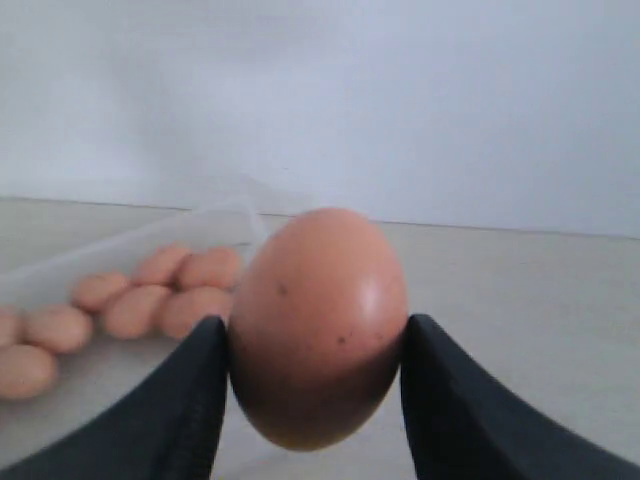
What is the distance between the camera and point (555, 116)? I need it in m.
0.405 m.
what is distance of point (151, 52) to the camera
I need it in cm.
45.0 cm.
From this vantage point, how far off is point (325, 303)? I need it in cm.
10.1 cm.
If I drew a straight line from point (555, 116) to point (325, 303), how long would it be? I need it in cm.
37.3 cm.
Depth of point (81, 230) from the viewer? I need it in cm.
56.8 cm.
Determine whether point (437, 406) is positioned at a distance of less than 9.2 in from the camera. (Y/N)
Y.
